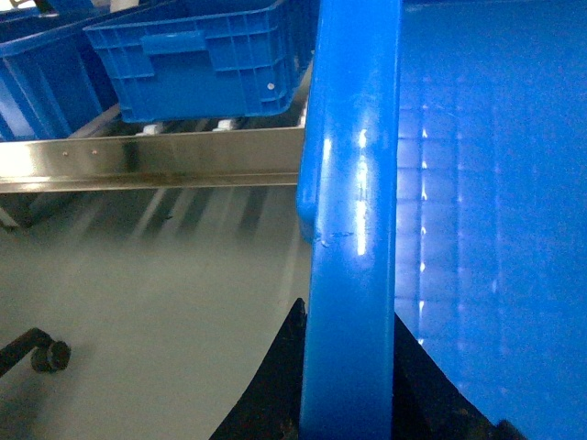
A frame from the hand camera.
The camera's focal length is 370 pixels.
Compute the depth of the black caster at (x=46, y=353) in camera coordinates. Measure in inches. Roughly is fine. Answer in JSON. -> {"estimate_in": 32}
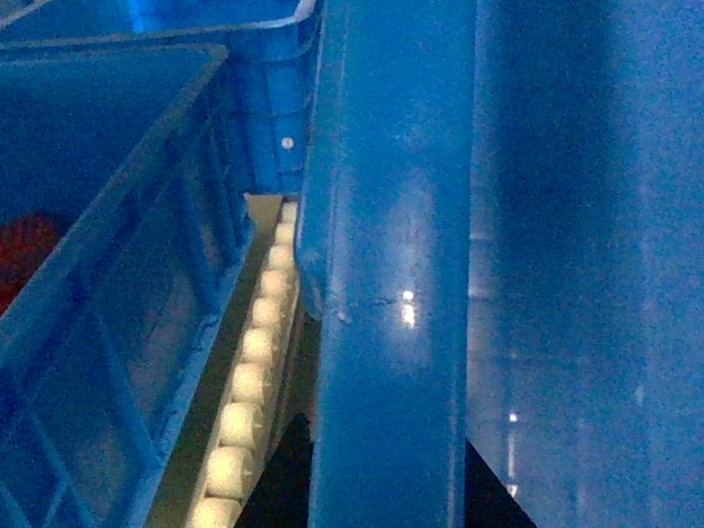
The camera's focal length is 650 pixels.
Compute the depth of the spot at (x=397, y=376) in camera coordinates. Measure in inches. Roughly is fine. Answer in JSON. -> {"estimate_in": 3}
